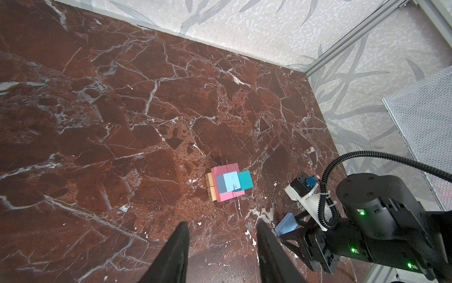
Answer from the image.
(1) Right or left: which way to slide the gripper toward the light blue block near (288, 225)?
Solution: The answer is right.
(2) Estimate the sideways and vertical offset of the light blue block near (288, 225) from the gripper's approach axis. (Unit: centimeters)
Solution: It's 14.8 cm right and 23.8 cm down in the gripper's frame.
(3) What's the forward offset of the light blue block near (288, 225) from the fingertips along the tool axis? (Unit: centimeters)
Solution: 18.2 cm.
